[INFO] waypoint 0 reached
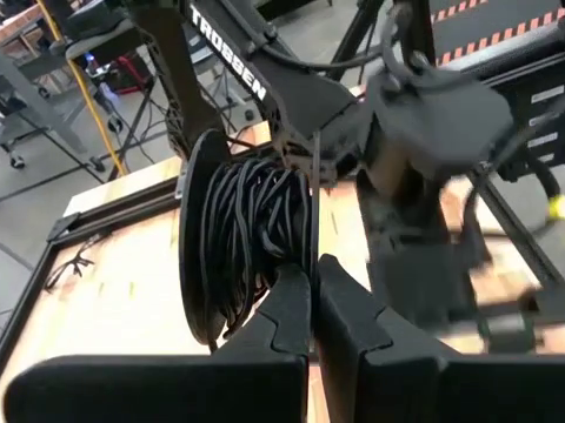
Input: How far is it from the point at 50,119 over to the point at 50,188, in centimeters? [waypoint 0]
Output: 59 centimetres
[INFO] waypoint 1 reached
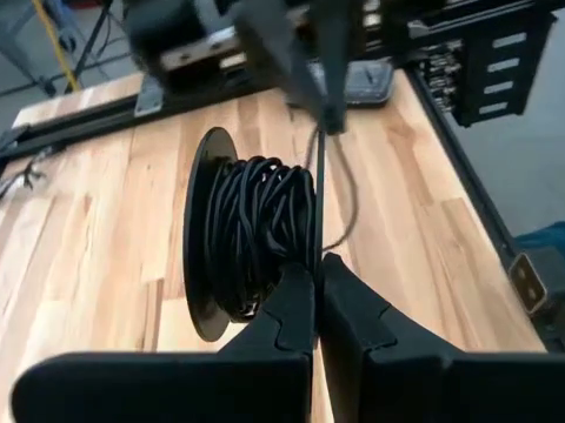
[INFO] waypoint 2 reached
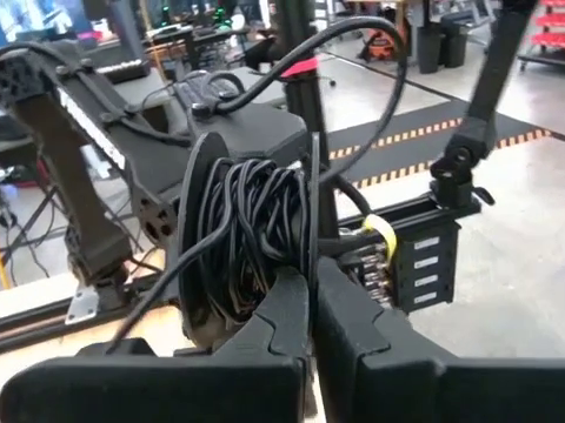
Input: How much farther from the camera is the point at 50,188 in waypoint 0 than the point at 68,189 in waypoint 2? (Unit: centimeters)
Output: 241 centimetres
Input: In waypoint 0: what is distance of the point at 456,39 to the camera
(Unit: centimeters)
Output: 199 centimetres
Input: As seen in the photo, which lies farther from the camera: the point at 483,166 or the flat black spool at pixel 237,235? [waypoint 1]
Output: the point at 483,166
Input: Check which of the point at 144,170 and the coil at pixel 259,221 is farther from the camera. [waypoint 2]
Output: the point at 144,170
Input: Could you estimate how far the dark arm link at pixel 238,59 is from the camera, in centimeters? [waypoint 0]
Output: 31 centimetres
